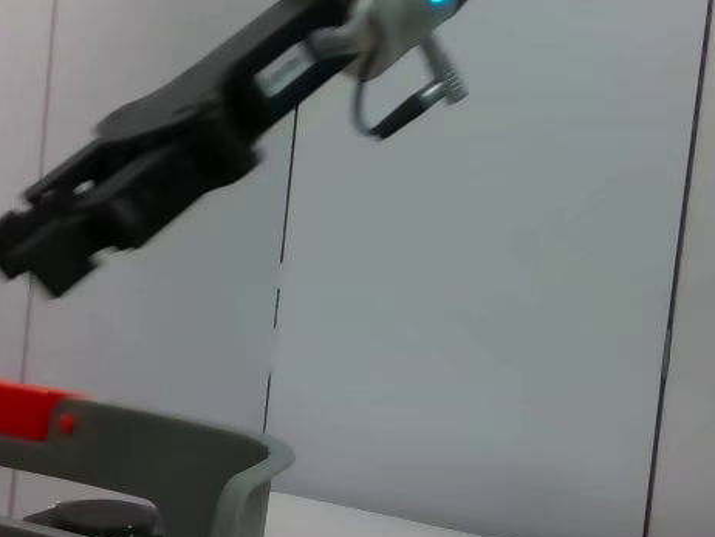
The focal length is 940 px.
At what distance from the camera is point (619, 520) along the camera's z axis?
2.792 ft

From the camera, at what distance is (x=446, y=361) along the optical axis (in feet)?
2.973

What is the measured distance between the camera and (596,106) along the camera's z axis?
2.838ft

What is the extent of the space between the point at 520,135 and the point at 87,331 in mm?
439

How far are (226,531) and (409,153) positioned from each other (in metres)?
0.658

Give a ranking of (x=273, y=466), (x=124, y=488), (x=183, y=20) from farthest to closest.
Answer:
(x=183, y=20) → (x=124, y=488) → (x=273, y=466)

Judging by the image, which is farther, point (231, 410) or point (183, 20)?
point (231, 410)

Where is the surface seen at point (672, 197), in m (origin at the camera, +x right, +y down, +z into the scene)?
(0.280, -0.063, 0.843)

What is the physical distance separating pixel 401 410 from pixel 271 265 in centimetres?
19.5

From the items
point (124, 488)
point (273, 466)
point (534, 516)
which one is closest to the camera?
point (273, 466)

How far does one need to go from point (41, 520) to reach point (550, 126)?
0.590m

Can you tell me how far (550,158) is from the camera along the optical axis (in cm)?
87.8

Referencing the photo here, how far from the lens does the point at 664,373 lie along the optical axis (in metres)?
0.841

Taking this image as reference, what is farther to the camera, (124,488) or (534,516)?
(534,516)

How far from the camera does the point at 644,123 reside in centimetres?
85.1

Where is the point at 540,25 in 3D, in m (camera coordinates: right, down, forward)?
(0.171, -0.227, 0.882)

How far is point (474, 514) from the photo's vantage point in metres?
0.894

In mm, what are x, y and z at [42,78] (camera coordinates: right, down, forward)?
(-201, -122, 607)

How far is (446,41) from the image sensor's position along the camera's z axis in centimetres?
91.1

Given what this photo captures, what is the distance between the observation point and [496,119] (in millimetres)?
894

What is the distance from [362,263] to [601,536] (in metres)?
0.336

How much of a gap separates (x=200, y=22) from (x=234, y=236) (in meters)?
0.197

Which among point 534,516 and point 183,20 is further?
point 534,516
